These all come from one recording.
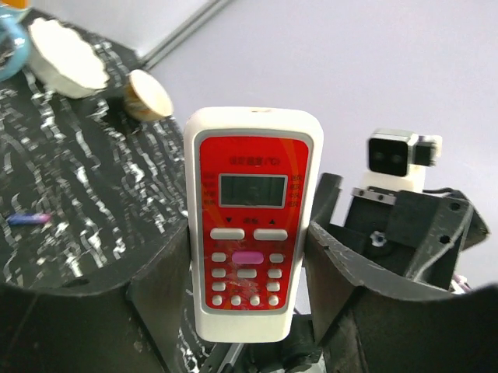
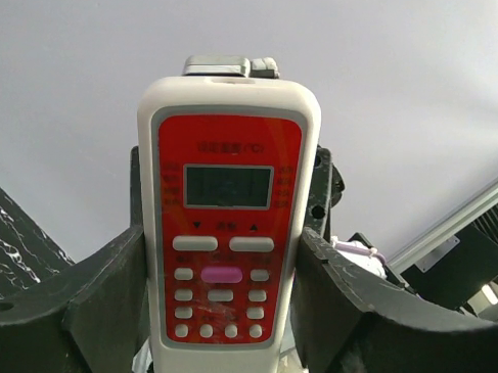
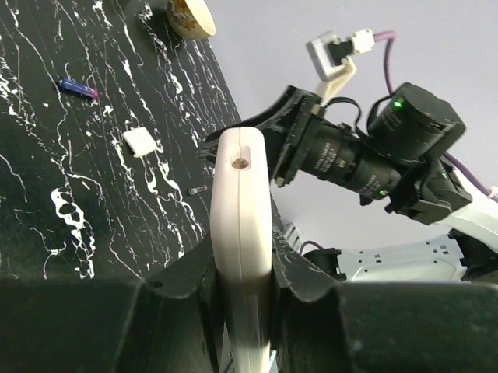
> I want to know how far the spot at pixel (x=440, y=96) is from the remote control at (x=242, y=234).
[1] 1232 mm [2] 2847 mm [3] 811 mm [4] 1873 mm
3
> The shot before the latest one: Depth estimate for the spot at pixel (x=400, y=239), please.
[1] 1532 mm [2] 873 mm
2
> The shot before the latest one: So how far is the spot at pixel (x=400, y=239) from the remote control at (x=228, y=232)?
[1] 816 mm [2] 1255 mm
1
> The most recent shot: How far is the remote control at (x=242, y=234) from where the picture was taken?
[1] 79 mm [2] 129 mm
1
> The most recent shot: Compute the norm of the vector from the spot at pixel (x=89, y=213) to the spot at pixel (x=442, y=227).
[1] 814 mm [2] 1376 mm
1
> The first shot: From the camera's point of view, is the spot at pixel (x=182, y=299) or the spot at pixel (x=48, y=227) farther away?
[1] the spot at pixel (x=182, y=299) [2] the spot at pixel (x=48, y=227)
2
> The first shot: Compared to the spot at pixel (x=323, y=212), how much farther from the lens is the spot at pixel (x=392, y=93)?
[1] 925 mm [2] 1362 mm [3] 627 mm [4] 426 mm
4
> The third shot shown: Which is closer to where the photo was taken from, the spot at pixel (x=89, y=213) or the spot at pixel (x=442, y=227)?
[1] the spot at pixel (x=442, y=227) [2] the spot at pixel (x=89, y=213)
2
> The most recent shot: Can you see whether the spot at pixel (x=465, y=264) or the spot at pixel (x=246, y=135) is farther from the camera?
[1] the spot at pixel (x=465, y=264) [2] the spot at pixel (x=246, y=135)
1
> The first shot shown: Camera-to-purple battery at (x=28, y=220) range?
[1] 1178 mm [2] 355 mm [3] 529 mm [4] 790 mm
2
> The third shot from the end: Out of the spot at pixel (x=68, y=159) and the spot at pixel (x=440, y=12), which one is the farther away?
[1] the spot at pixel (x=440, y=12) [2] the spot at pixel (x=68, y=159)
1
